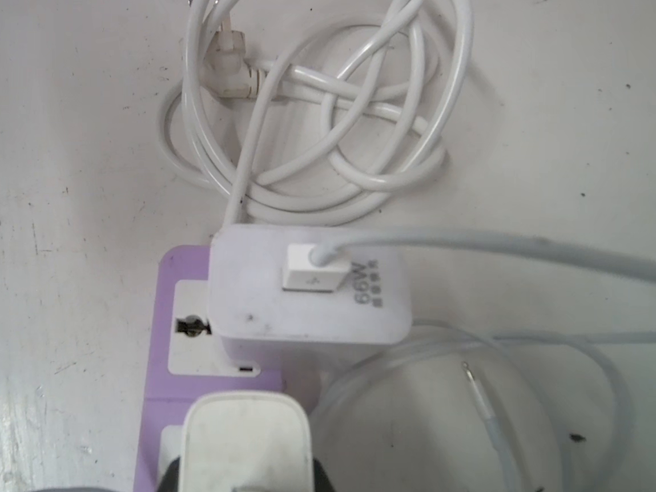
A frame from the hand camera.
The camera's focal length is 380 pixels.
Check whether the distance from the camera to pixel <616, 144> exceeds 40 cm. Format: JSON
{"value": false}
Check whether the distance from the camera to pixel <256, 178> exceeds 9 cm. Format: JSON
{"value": true}
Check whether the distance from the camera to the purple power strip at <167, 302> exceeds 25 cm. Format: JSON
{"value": false}
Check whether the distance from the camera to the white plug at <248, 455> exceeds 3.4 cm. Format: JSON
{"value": true}
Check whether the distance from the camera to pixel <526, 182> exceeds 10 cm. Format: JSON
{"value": true}
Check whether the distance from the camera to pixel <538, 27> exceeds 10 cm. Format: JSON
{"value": true}
